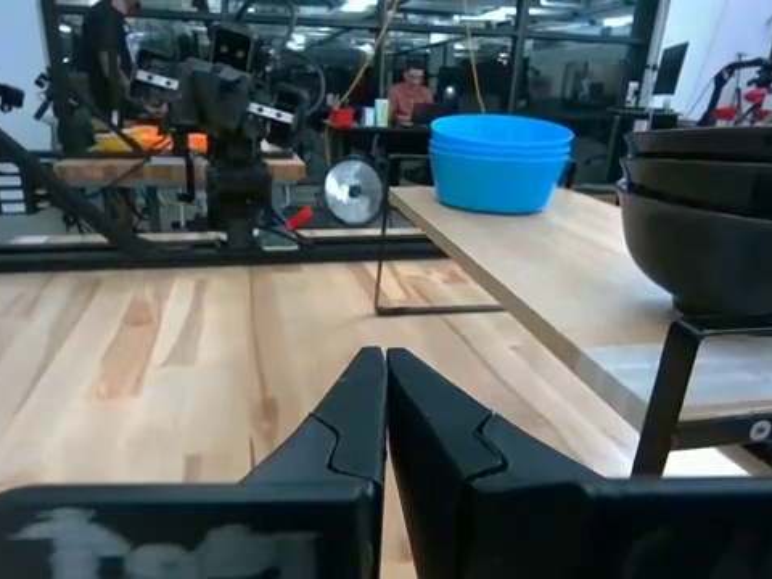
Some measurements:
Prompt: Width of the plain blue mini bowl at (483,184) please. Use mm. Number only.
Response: 42

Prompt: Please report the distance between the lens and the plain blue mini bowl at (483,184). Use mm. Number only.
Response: 411

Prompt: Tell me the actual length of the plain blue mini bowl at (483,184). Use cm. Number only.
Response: 9.7

